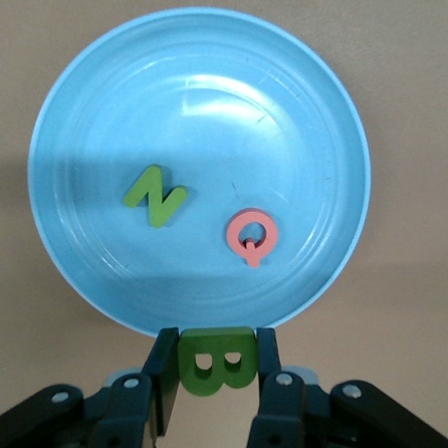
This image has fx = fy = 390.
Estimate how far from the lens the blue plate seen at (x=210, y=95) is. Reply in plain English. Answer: The range from the camera to the blue plate seen at (x=210, y=95) is 23.3 centimetres.
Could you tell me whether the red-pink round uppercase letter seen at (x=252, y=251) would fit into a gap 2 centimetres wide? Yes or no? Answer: No
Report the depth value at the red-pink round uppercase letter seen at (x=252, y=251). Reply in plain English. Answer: From the look of it, the red-pink round uppercase letter seen at (x=252, y=251) is 25.1 centimetres from the camera.
